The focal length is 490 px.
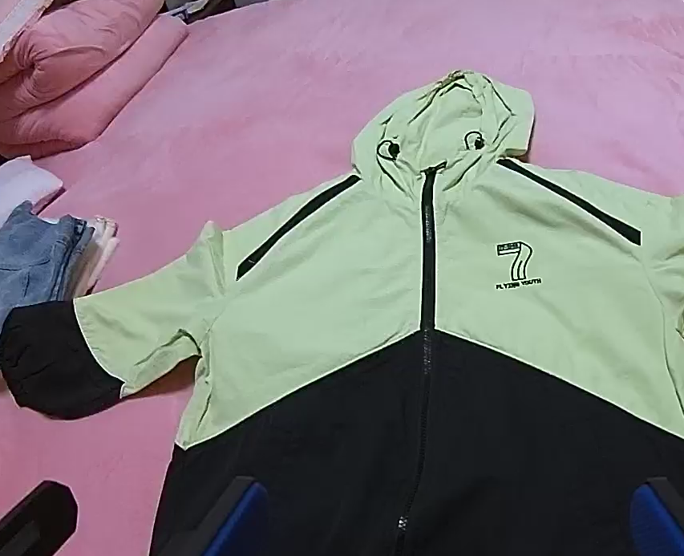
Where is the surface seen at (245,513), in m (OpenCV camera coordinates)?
(-0.024, 0.052, 0.102)

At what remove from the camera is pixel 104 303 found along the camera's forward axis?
68.0 centimetres

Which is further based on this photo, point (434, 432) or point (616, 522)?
point (434, 432)

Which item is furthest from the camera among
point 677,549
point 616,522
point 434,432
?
point 434,432

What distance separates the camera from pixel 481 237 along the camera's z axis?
1.798 feet

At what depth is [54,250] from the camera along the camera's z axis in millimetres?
717

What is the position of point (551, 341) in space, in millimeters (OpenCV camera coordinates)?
(202, 60, 443)

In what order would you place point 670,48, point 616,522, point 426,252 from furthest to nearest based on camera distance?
point 670,48, point 426,252, point 616,522

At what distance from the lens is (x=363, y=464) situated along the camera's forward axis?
411 mm

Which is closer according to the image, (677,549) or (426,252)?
(677,549)

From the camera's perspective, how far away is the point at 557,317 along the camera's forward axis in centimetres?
45.8

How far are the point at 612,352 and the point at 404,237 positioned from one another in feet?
0.894

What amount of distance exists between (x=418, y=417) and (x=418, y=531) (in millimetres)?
108

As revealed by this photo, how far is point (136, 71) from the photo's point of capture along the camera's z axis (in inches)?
52.31

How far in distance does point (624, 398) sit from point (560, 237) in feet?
0.662

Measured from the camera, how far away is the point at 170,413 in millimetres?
536

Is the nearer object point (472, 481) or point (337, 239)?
point (472, 481)

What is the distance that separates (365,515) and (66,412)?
0.460m

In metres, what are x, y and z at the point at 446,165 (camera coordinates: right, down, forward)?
(0.132, -0.150, 0.627)

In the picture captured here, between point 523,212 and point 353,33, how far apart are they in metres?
0.772

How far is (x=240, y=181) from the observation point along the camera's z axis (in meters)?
0.785

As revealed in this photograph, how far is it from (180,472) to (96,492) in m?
0.143

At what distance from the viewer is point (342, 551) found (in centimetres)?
36.5
